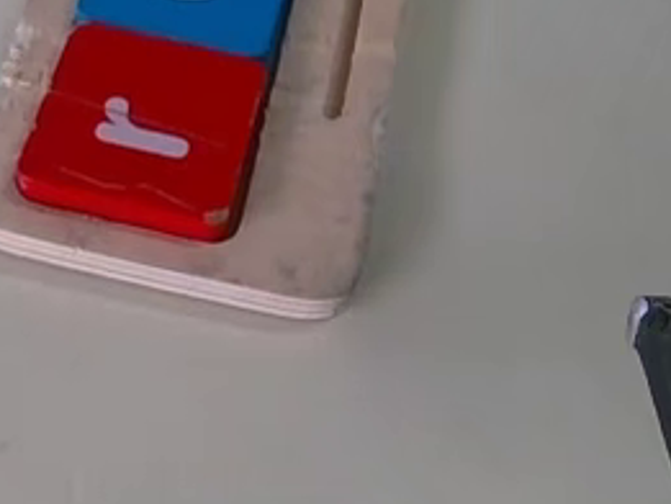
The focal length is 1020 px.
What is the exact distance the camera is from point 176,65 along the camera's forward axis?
0.487 feet

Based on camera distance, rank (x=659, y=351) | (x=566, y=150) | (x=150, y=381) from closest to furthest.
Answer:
(x=659, y=351) < (x=150, y=381) < (x=566, y=150)

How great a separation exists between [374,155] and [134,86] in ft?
0.120

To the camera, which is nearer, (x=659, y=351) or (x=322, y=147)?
(x=659, y=351)

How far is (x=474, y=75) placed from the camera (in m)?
0.168

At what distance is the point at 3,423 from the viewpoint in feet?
0.411

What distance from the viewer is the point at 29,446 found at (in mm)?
125

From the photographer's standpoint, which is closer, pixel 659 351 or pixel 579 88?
pixel 659 351

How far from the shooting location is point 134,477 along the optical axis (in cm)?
12.7

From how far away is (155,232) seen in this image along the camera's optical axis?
0.459ft

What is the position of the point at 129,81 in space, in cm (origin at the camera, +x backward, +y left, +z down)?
(-14.6, 3.0, -2.5)

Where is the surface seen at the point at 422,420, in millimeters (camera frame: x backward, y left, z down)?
(-139, -11, 23)

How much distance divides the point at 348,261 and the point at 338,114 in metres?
0.024

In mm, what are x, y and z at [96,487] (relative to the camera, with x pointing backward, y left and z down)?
(-125, 30, 30)

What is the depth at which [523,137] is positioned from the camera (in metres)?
0.164

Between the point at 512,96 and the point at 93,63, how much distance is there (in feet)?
0.219

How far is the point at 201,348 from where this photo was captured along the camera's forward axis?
13.6 cm

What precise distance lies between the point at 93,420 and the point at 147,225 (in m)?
0.028

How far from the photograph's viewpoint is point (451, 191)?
0.157 meters

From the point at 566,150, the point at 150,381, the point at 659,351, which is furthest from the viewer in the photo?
the point at 566,150

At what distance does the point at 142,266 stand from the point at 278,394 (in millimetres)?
25
